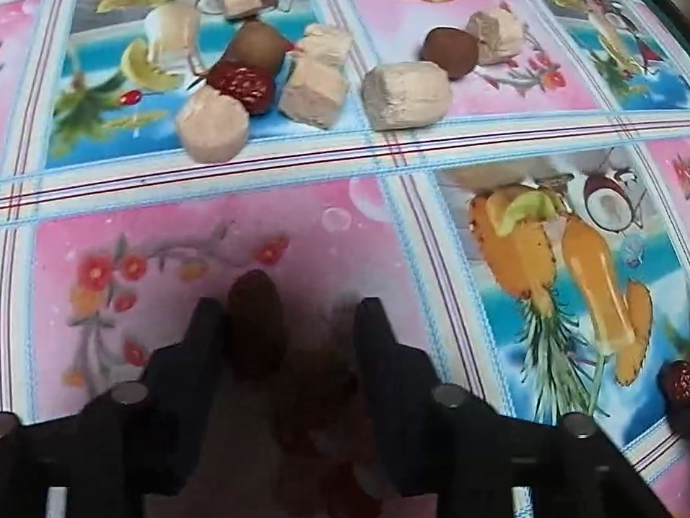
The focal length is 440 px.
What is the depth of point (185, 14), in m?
0.196
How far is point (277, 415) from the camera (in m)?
0.112
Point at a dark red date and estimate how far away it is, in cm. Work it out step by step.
Position in the image: (252, 328)
Endpoints: (254, 269), (258, 380)
Size in pixels = √((258 - 254)² + (380 - 269)²) = 111 px
Actual size ≈ 3.3 cm
Depth = focal length · actual size / size in pixels = 440 · 3.3 / 111 = 13.1 cm
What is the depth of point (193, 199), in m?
0.146
